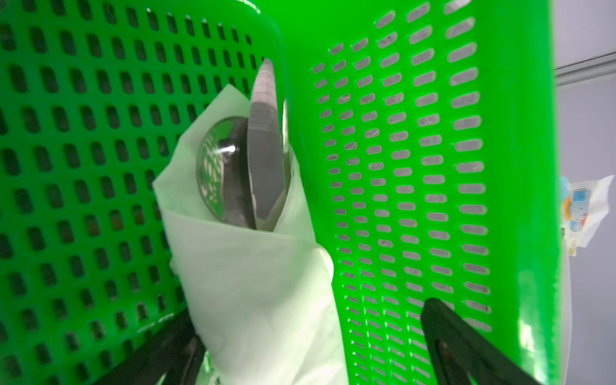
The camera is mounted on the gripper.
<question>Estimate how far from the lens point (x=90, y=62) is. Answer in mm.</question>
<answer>78 millimetres</answer>
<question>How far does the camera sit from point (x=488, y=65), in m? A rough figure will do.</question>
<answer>0.07 metres</answer>
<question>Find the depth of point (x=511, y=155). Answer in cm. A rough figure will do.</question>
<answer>7 centimetres</answer>
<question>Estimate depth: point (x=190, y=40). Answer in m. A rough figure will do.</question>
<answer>0.09 metres</answer>
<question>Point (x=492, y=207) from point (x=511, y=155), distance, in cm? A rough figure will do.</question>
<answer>2 centimetres</answer>
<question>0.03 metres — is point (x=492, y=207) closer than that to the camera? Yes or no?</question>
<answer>No</answer>
